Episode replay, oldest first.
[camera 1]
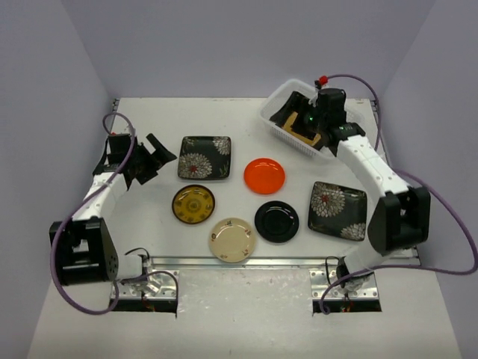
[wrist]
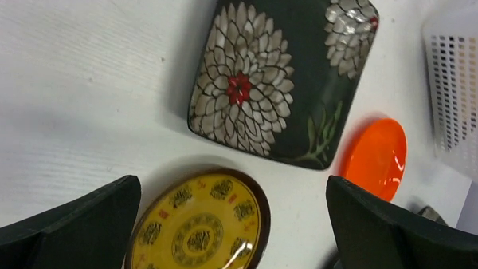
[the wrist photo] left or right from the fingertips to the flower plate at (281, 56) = right
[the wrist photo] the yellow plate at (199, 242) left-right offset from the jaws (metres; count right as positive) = -0.036
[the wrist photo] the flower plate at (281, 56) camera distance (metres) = 0.292
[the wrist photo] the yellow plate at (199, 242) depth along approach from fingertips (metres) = 0.034
